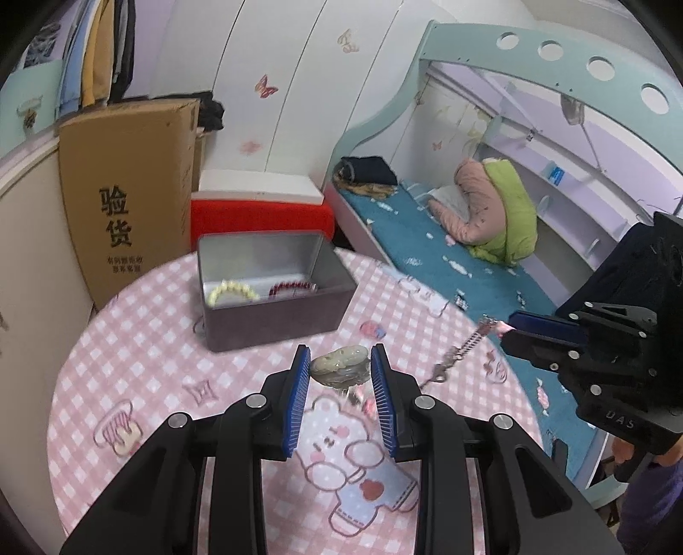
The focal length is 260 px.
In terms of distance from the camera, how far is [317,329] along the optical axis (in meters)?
0.28

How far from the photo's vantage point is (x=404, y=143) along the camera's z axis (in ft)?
5.17

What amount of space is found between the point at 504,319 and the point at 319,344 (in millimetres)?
1031

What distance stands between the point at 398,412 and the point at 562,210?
75.19 inches

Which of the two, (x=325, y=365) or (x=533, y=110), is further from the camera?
(x=533, y=110)

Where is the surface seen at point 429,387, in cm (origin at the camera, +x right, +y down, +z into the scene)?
(9.9, 11.6, 27.4)

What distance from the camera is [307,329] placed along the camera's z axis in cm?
26.8

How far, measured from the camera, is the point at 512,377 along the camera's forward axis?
326 mm

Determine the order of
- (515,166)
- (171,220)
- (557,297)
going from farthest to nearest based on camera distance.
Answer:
(515,166) → (557,297) → (171,220)

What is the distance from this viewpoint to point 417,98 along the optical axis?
4.409 feet

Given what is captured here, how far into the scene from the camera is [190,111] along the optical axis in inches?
22.71

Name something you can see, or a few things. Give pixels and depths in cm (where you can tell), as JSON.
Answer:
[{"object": "red bead bracelet", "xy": [293, 286]}, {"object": "pink checked tablecloth", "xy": [141, 324], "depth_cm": 21.3}, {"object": "open tin box", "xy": [273, 324], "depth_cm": 23.3}, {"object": "pale greenish-cream bracelet", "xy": [340, 366]}, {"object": "silver chain", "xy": [459, 351]}, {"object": "cream bead bracelet", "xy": [232, 288]}]

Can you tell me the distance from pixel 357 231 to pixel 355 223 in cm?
4.8

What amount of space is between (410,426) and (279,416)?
0.135 ft

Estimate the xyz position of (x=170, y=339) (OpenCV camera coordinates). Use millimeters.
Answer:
(-170, 53, 216)

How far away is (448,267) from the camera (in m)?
1.16

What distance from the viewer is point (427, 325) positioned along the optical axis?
354mm

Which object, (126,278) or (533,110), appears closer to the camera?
(126,278)
